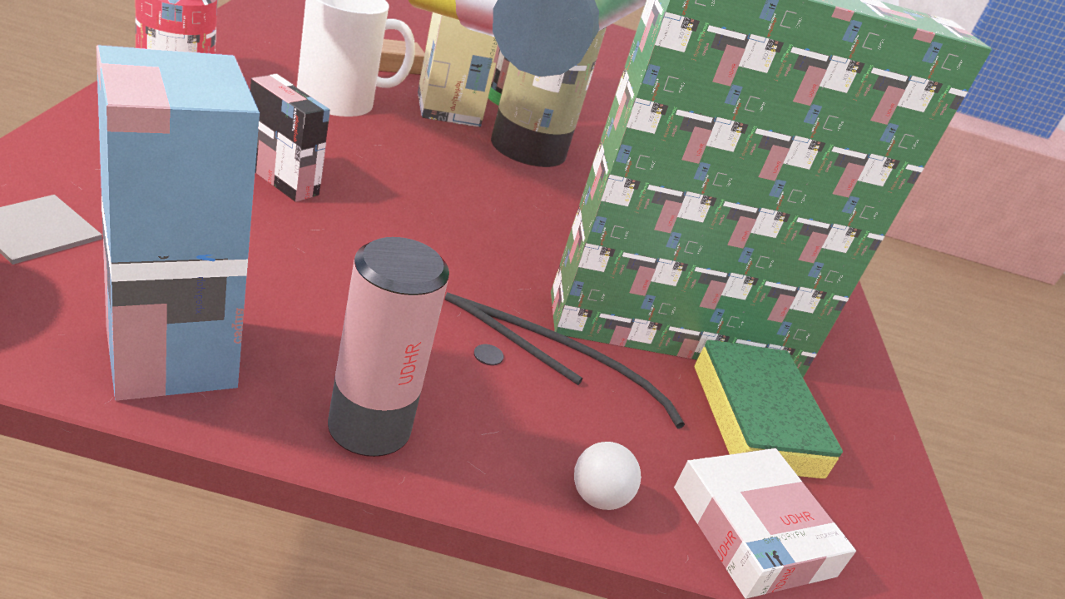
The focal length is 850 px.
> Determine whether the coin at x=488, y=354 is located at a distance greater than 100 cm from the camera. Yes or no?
no
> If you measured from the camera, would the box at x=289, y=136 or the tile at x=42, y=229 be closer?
the tile
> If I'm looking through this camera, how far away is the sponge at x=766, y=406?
62.5 cm
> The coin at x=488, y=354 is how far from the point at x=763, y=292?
22.1 cm
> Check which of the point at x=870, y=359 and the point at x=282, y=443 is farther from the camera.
the point at x=870, y=359
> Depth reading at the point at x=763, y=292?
66.5 cm
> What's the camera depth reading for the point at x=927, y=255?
296.7 cm
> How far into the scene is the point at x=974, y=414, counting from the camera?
221.1 cm
